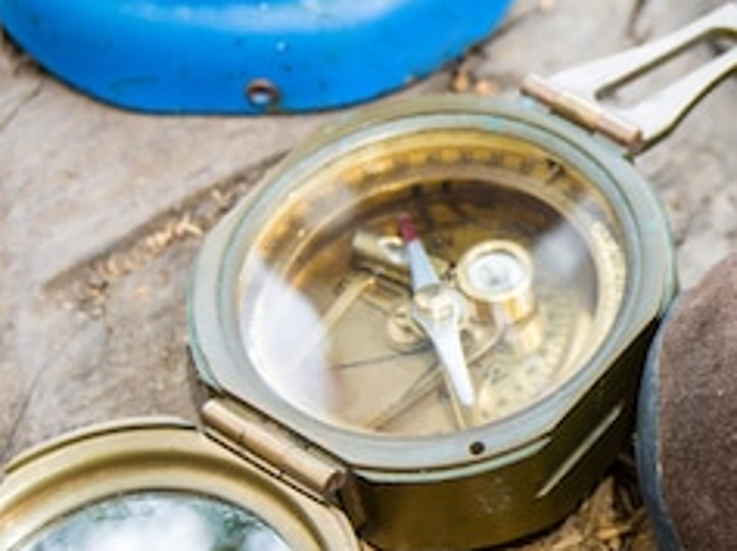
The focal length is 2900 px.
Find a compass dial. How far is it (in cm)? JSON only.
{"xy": [430, 281], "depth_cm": 48.0}
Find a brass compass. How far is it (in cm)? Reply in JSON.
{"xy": [293, 456], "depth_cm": 44.2}
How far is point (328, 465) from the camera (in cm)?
44.3
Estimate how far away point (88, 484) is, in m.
0.447
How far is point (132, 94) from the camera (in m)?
0.535
